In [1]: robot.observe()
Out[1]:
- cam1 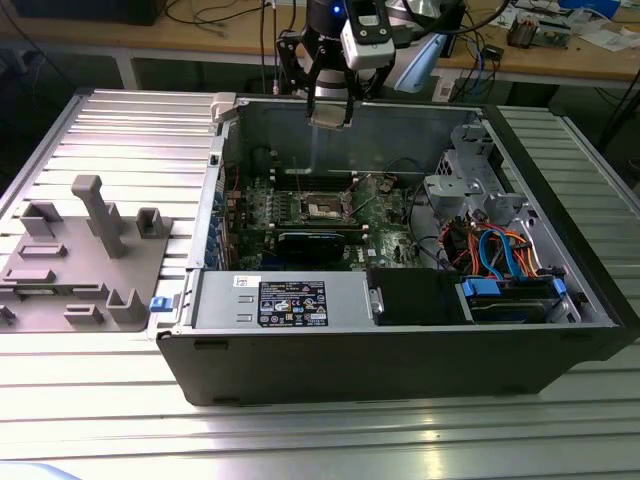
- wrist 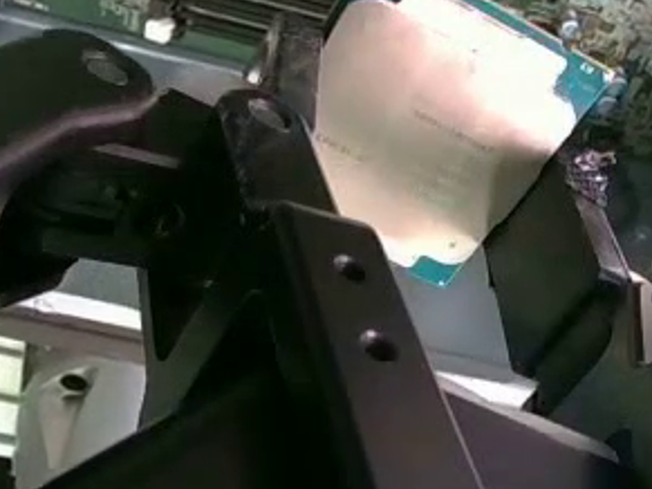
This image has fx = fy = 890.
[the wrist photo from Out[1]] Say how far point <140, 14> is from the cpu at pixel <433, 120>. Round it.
23 cm
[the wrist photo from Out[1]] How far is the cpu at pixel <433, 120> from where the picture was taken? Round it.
14 cm
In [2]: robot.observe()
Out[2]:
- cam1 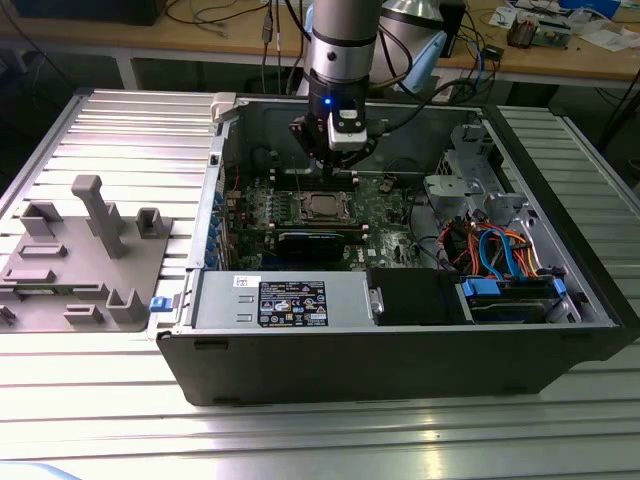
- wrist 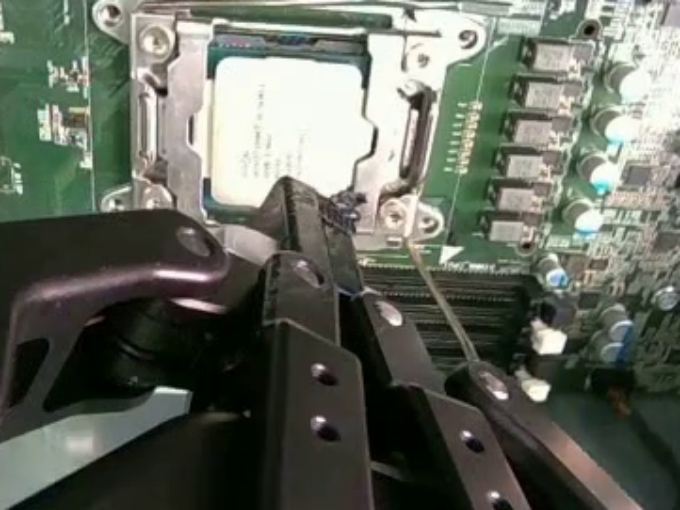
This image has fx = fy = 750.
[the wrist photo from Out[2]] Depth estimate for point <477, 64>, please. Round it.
21 cm
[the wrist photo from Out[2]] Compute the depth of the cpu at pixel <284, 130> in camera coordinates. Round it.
20 cm
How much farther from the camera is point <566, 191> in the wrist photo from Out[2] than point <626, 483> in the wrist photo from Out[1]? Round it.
14 cm
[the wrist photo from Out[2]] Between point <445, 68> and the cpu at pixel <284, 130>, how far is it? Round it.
5 cm
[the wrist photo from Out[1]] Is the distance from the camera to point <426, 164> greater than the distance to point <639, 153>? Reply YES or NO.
NO
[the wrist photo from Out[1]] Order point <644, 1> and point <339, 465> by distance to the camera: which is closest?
point <339, 465>
